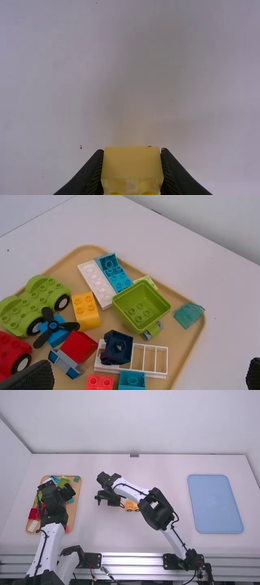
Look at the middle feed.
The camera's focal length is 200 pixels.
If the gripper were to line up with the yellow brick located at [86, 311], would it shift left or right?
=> Confirmed: left.
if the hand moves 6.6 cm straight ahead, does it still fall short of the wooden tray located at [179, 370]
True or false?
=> True.
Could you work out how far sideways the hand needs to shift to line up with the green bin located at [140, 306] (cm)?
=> Should be 1.4 cm to the left.
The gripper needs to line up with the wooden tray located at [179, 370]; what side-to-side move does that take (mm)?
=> It comes to 42 mm to the right.
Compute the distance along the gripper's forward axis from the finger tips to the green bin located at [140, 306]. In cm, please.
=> Roughly 20.5 cm.
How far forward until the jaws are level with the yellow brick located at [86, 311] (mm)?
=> Roughly 186 mm ahead of the tips.
